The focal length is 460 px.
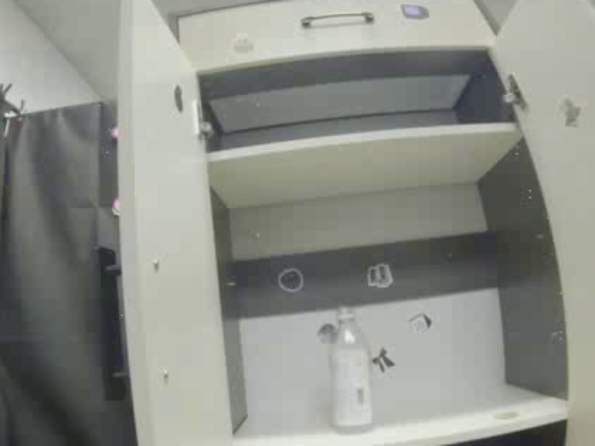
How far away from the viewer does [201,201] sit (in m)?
0.567

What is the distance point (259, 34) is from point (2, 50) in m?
1.933

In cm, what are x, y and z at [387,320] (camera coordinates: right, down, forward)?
(17.9, 20.8, 84.9)

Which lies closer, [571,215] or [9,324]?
[571,215]

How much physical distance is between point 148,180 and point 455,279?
2.236ft

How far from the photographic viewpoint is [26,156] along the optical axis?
1234 millimetres

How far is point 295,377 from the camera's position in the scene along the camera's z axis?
32.44 inches

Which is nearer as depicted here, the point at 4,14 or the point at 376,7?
the point at 376,7

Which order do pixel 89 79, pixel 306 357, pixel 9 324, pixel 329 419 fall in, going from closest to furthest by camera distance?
1. pixel 329 419
2. pixel 306 357
3. pixel 9 324
4. pixel 89 79

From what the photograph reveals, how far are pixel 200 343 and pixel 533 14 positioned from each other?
2.136ft

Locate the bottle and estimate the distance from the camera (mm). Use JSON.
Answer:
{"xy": [350, 371], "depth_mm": 633}

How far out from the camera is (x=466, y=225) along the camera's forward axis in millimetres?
893

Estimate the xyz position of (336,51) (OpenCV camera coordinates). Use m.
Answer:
(0.074, -0.315, 0.691)

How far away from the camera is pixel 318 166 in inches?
29.28

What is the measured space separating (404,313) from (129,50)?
2.315 ft

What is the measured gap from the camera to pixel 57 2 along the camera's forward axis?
219.6cm

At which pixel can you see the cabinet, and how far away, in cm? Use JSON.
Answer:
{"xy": [337, 24], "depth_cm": 70.7}

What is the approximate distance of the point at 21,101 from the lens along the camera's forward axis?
139.7 cm

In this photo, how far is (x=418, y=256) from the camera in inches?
34.62
